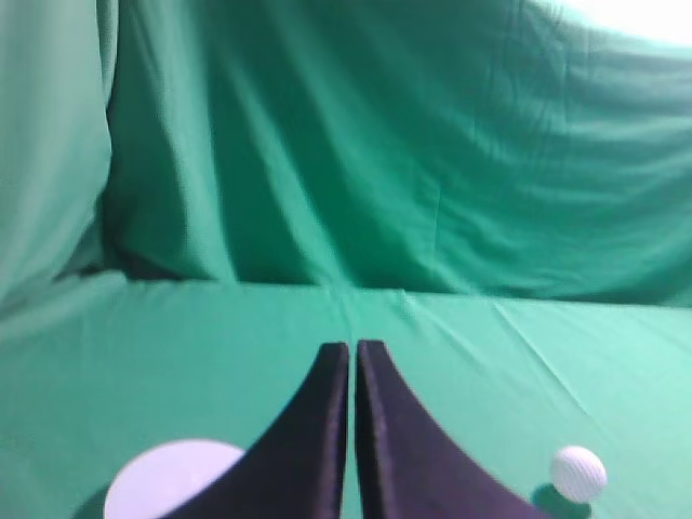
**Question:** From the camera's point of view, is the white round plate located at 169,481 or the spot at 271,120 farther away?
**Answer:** spot at 271,120

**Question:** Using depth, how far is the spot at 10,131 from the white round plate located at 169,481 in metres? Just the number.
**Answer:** 0.36

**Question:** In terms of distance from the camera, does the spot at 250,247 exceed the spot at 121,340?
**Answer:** Yep

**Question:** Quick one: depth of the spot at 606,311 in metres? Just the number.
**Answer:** 0.80

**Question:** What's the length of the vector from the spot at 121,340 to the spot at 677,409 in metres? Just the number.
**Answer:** 0.59

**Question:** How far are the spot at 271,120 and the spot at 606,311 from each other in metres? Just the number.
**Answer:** 0.56

